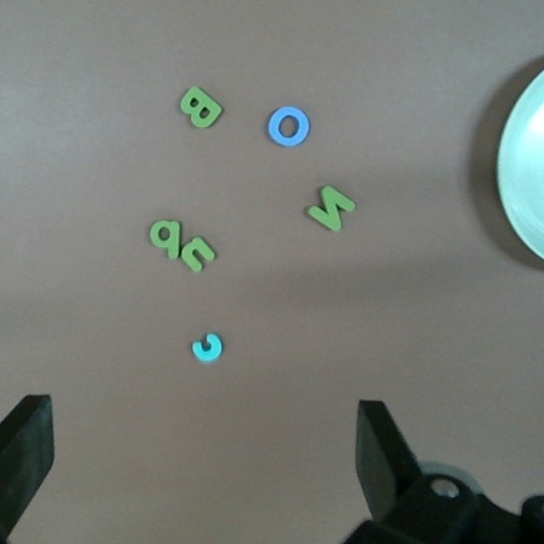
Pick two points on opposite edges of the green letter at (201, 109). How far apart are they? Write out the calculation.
Physical span ≈ 3.2 cm
Edge pixels: (186, 94), (213, 122)
Span in pixels = √((213 − 186)² + (122 − 94)²) = 39 px
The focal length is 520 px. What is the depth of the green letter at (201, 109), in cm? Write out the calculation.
Depth = focal length × physical span ÷ span in pixels = 520 × 3.2 ÷ 39 = 42.7 cm
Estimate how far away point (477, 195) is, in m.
0.462
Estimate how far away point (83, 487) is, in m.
0.484
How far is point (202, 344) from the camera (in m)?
0.469
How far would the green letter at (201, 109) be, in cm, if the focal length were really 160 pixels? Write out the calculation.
Depth = focal length × physical span ÷ span in pixels = 160 × 3.2 ÷ 39 = 13.1 cm
